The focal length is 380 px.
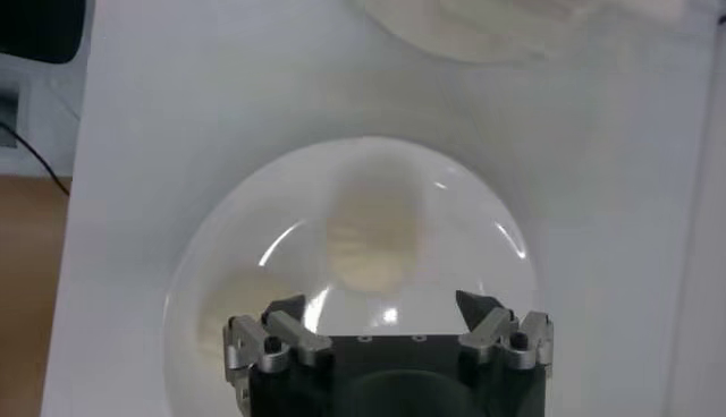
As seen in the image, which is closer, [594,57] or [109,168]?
[109,168]

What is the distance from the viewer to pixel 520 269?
0.33m

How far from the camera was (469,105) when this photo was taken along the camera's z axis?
0.34m

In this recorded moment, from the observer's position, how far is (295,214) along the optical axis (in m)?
0.29

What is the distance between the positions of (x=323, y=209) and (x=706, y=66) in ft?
1.46

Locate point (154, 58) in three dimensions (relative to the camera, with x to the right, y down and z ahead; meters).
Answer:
(-0.159, -0.118, 0.279)

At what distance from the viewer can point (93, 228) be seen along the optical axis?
0.894ft

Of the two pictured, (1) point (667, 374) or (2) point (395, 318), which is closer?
(2) point (395, 318)

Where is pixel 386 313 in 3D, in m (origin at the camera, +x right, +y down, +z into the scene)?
(0.018, 0.085, 0.325)

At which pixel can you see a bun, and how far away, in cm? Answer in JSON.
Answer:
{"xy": [373, 235], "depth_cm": 31.6}

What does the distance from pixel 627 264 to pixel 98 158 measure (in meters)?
0.49

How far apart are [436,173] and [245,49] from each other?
0.18 metres

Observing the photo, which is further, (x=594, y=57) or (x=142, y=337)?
(x=594, y=57)

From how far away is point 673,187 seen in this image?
39.8 cm

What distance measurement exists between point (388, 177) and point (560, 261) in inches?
7.93

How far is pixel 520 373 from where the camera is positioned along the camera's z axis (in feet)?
0.48

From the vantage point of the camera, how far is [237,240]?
0.918 feet

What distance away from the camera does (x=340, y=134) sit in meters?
0.31
